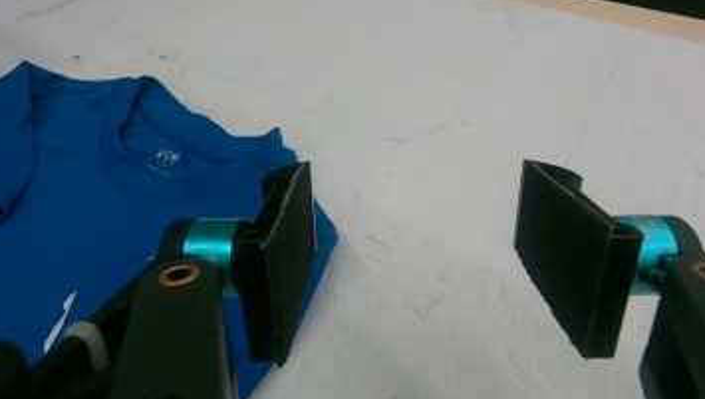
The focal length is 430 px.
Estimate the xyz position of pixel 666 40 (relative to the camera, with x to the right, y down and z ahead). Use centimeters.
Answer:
(22.8, -11.5, 30.0)

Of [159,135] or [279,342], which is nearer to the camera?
[279,342]

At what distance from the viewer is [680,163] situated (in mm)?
221

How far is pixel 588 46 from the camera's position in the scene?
0.302 metres

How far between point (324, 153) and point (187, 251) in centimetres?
17.5

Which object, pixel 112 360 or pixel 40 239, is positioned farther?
pixel 40 239

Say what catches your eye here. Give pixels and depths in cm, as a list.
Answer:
- sheet (509, 80): 28.3 cm
- shirt (80, 181): 25.2 cm

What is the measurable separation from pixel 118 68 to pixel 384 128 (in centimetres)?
22.2

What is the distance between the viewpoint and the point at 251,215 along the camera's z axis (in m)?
0.216

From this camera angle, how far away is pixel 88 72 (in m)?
0.339

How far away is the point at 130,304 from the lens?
7.2 centimetres

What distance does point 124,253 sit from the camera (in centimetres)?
21.5

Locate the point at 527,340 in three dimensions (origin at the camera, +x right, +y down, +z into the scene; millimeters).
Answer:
(70, 56, 169)

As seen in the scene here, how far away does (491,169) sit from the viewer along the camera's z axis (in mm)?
232

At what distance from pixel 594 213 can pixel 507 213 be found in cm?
13.8

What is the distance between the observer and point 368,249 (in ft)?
0.675

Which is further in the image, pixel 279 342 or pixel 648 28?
pixel 648 28

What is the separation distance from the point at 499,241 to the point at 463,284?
1.19 inches
